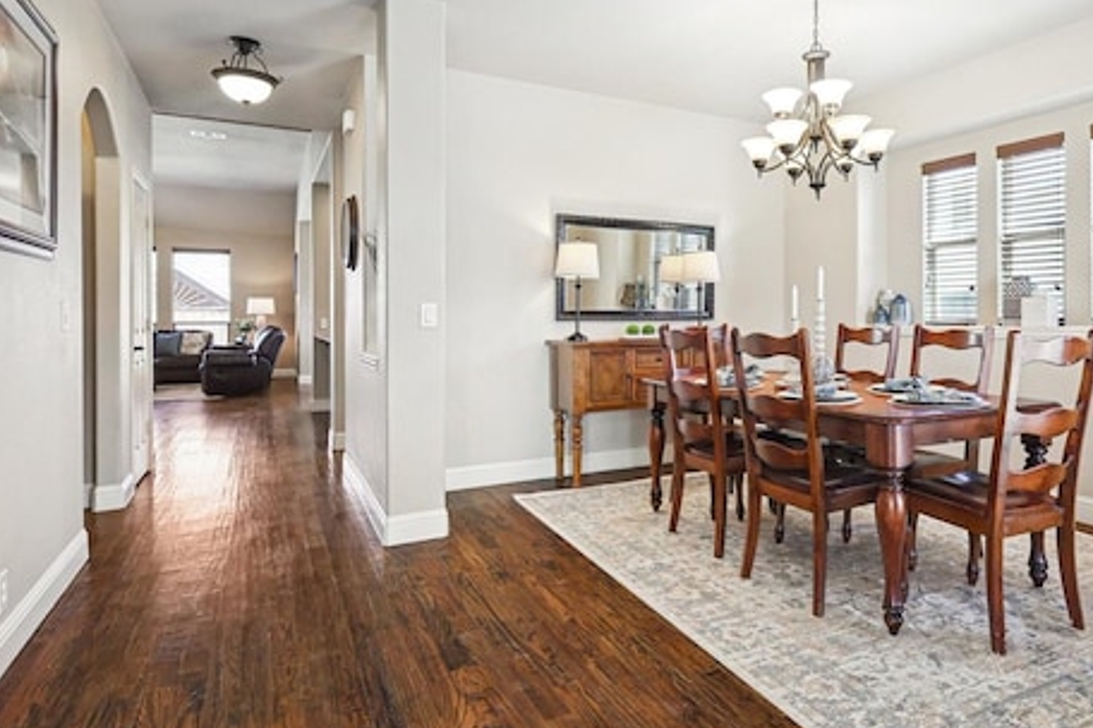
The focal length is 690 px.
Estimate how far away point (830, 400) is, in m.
2.681
